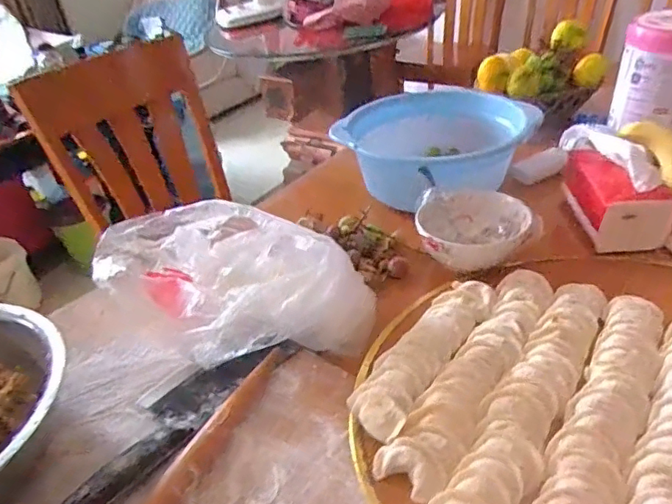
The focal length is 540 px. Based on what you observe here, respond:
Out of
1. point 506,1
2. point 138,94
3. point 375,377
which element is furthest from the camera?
point 506,1

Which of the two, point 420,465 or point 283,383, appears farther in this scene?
point 283,383

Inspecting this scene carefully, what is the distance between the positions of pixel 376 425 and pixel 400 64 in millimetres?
2519

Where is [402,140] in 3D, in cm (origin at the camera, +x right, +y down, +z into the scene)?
(10.7, -17.3, 90.5)

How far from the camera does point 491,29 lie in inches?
104.08

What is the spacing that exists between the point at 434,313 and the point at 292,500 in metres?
0.255

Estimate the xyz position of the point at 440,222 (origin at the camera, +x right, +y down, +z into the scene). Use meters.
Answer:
(0.141, -0.035, 0.738)

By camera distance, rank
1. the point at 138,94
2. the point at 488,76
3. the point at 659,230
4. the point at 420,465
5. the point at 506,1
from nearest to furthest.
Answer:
the point at 420,465
the point at 659,230
the point at 488,76
the point at 138,94
the point at 506,1

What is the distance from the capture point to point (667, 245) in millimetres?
691

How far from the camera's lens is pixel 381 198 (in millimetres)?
833

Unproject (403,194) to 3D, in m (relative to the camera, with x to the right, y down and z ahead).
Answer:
(0.098, -0.079, 0.811)

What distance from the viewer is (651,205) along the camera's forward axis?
656 mm

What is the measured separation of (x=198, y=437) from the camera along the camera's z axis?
452 millimetres

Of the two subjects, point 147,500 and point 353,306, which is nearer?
point 147,500

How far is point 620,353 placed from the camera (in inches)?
19.74

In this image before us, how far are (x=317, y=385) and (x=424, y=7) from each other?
203.1 centimetres

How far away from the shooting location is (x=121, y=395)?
1.721ft

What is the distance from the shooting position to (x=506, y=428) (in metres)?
0.432

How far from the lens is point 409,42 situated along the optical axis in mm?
2692

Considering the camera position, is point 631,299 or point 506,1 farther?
point 506,1

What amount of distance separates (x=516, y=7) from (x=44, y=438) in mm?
2636

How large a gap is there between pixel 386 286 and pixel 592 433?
32.2 centimetres

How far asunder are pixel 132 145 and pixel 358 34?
1.019 m
